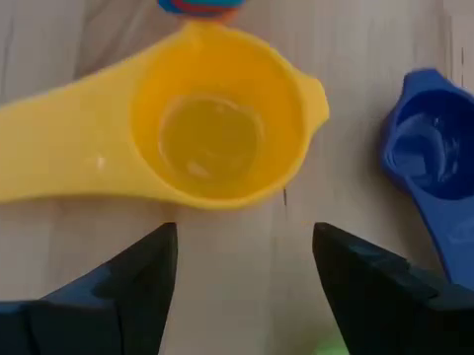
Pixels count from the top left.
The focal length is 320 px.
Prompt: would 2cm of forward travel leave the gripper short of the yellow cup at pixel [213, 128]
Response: yes

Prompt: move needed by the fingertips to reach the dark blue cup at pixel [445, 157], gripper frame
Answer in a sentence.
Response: Go 9.7cm to the right, 1.2cm up and 5.0cm forward.

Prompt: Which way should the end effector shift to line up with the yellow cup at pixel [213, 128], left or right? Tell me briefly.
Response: Left, no doubt.

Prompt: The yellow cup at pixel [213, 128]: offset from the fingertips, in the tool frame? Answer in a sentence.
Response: The fingertips will meet the yellow cup at pixel [213, 128] after a gripper-frame move of 1.4cm to the left, 2.7cm up and 4.4cm forward.

